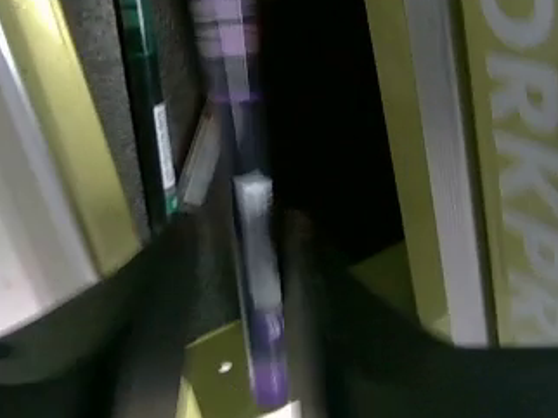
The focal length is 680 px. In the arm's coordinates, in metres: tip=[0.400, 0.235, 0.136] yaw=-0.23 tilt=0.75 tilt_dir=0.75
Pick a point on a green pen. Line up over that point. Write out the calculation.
Green pen: pixel (130, 54)
Where the gripper would land: (103, 113)
Error right in the image ~ 0.005 m
Error up in the image ~ 0.025 m
Image right, in the arm's axes = (cos(yaw), sin(yaw)) = (cos(-0.23), sin(-0.23)) = (0.974, -0.228)
Image up, in the arm's axes = (-sin(yaw), cos(yaw)) = (0.228, 0.974)
Move = error right * image right + error up * image up = 0.005 * (0.974, -0.228) + 0.025 * (0.228, 0.974) = (0.011, 0.023) m
New position = tip + move = (0.400, 0.235) + (0.011, 0.023) = (0.411, 0.258) m
Distance to move = sqrt(0.011**2 + 0.023**2) = 0.025 m
Lined up to begin with (within 0.02 m)? 0.025 >= 0.02, so no
